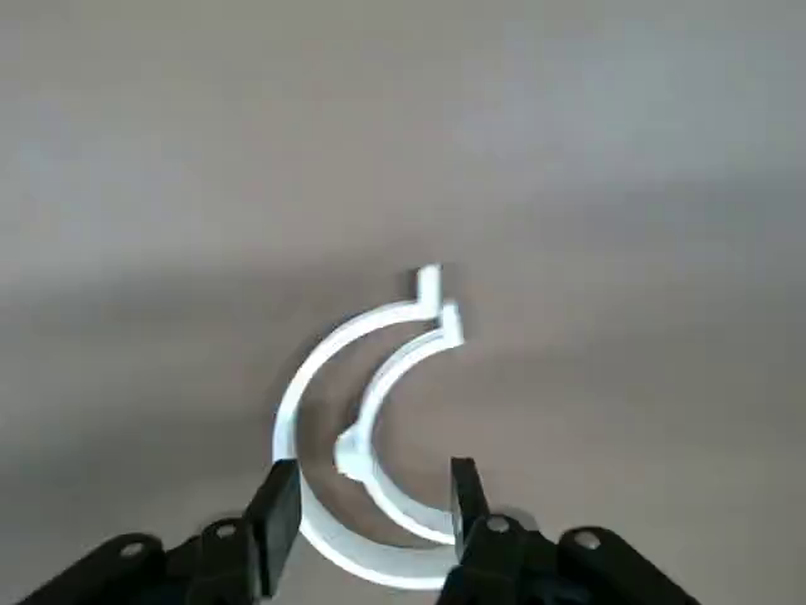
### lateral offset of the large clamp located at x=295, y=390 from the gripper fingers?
5.1 centimeters to the left, approximately.

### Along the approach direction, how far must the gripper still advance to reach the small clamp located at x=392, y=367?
Something like 11.0 centimeters.

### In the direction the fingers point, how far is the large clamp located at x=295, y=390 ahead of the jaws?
10.6 centimeters in the pointing direction.

